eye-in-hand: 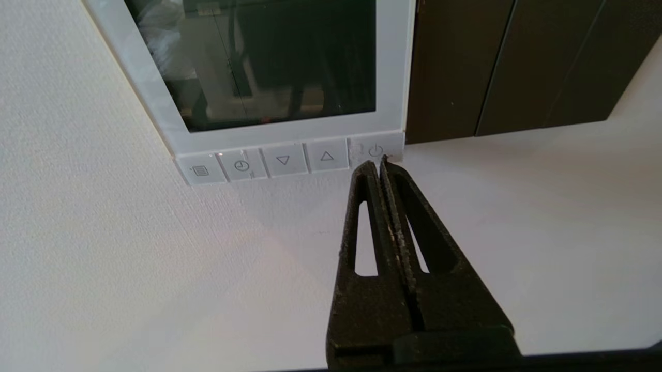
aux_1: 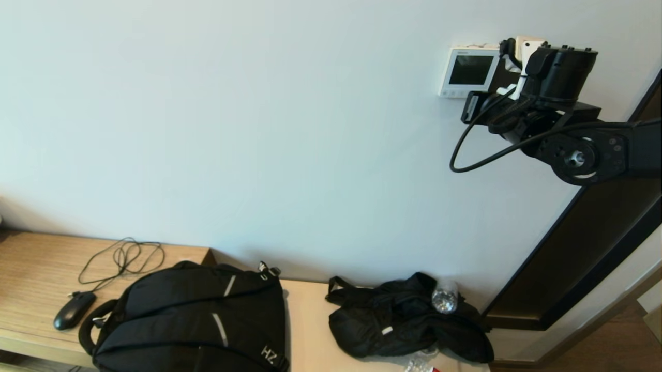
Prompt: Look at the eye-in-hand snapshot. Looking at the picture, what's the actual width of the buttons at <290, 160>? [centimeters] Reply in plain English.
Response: The estimated width of the buttons at <290, 160> is 1.5 cm.

